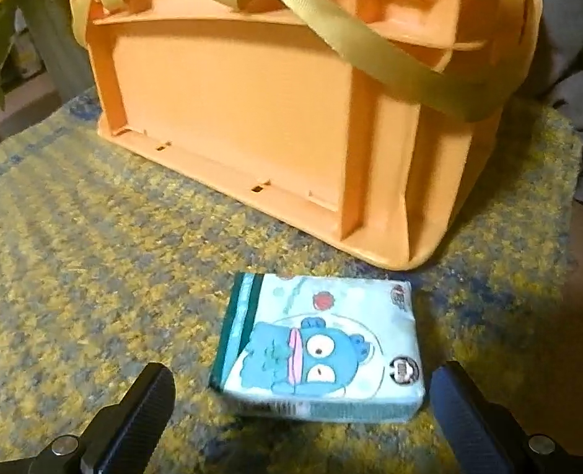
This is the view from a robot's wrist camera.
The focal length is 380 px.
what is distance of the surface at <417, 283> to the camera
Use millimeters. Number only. 177
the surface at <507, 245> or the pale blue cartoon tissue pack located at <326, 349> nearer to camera pale blue cartoon tissue pack located at <326, 349>
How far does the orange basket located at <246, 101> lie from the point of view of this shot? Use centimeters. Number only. 18.7
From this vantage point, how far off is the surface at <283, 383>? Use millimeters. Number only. 116
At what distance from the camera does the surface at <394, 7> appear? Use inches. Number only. 4.2
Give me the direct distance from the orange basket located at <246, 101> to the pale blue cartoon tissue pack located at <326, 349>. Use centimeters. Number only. 12.9
